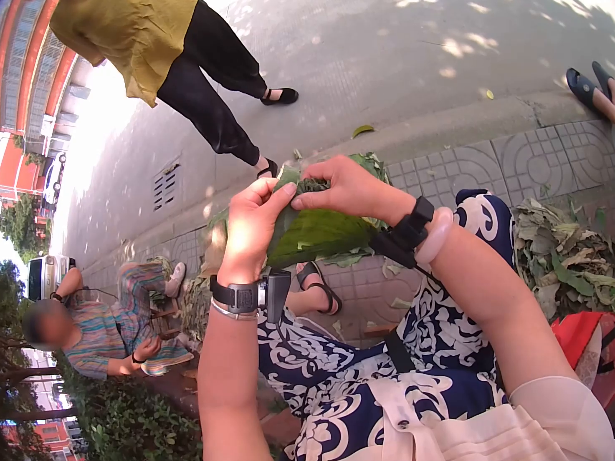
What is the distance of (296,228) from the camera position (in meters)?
0.487

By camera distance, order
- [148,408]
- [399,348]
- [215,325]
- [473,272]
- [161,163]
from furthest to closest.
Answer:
[161,163], [148,408], [399,348], [215,325], [473,272]

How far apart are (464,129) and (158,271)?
150.3 centimetres

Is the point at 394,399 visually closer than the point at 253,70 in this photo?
Yes

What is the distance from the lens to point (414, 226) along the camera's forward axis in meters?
0.276

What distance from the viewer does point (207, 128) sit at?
0.830m

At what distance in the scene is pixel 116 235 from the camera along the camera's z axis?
2.188m

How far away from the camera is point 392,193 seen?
286 mm

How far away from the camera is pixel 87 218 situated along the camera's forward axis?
2.919 m

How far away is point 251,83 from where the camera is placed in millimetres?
1036

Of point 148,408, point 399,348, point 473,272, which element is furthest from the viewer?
point 148,408

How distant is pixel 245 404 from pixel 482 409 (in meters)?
0.283

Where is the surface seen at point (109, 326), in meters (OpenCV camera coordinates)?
(-0.982, 0.463, 0.915)

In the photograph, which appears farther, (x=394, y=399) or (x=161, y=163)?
(x=161, y=163)

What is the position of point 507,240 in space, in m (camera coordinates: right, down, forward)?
(0.274, 0.011, 0.274)

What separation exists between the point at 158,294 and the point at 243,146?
1027mm

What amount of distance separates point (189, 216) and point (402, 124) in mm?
1255

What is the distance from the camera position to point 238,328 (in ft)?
0.945

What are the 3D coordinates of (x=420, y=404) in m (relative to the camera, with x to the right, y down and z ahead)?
(0.118, 0.182, 0.203)

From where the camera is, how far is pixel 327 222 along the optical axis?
1.606 feet

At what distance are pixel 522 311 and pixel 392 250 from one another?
0.191m

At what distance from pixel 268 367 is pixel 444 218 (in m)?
0.419
